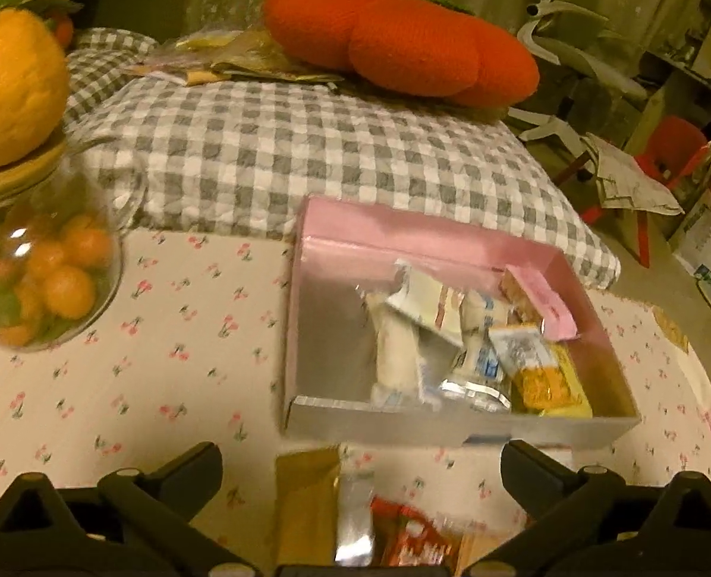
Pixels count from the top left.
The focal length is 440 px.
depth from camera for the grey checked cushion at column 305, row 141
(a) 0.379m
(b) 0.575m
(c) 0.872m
a
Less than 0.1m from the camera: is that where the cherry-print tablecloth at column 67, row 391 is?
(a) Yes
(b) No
b
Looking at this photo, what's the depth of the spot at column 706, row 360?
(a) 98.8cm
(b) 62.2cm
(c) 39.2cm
a
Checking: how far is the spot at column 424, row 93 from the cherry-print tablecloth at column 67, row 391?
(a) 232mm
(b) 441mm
b
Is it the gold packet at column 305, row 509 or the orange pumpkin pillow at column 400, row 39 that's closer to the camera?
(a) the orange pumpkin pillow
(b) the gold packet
b
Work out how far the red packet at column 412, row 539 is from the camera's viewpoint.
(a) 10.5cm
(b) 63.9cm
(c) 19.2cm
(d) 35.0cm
c
